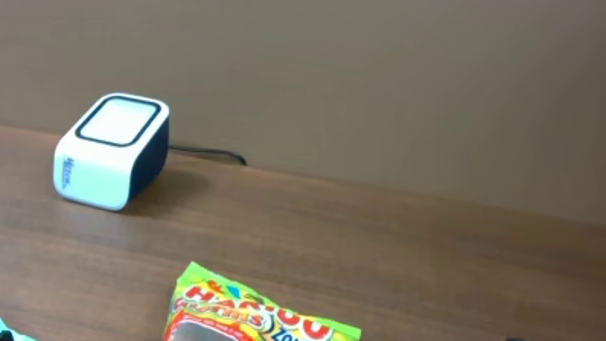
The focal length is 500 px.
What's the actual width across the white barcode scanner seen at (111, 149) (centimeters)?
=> 10.9
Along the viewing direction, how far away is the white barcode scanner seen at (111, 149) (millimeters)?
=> 495
